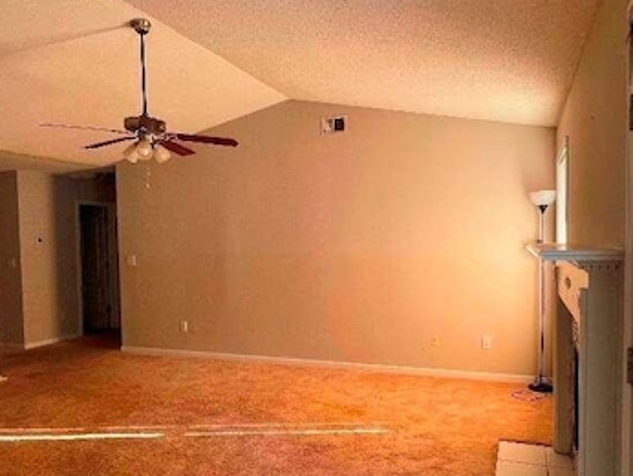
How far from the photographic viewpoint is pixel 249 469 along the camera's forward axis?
3223mm

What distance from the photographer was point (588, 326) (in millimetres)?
1723

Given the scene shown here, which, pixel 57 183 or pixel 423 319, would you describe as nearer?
pixel 423 319

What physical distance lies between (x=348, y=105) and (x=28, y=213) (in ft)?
15.0

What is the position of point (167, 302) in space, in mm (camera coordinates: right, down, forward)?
(-1787, 806, 6519)

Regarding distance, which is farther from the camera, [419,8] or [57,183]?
[57,183]

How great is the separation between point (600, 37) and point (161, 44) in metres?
2.92

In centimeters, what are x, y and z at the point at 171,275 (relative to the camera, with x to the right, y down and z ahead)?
(-173, 47, 650)

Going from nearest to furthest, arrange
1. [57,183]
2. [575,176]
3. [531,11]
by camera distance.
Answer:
1. [531,11]
2. [575,176]
3. [57,183]

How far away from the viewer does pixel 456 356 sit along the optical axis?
17.0ft

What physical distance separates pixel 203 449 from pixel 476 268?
10.1 feet

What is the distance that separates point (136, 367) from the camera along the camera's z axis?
5.92 metres

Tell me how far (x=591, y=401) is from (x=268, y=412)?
120 inches

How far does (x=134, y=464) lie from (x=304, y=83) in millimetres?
3389

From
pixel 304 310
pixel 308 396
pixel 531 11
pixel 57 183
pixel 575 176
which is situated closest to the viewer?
pixel 531 11

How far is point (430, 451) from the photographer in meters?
3.39

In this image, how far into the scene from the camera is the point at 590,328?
172cm

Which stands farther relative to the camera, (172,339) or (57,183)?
(57,183)

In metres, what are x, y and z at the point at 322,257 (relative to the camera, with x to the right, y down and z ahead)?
(0.10, 0.22, 5.74)

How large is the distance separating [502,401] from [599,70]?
3146mm

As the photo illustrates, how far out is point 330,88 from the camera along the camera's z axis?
4.94 meters

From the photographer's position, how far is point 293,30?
11.0 ft

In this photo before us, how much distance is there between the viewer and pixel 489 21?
99.5 inches
